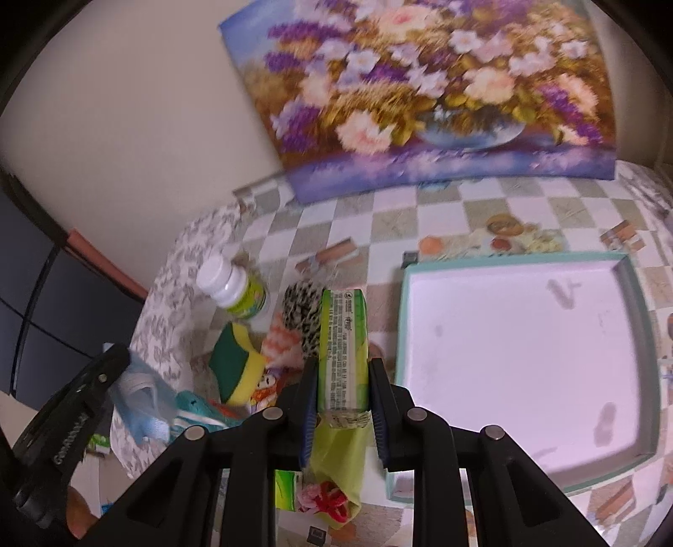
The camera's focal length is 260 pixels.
Question: Estimate the camera's range to the surface at 376,467. Tell me briefly.
Answer: Depth: 20.7 cm.

Question: How far away from the viewer does the surface at 480,118 sit? Tell me briefly.
Answer: It's roughly 25.5 cm from the lens.

Question: please estimate depth for the surface at 437,157
Tell me briefly.
Answer: 32.1 cm from the camera.

Question: Depth reading at the surface at 453,198? Tell me briefly.
Answer: 32.3 cm.

Question: Next, the distance between the surface at 298,340 and the surface at 453,198. Tell me briefly.
Answer: My estimate is 28.0 cm.

Question: Tell me the distance from the viewpoint to the surface at 535,440. Tell me briefly.
Answer: I'd say 15.6 cm.

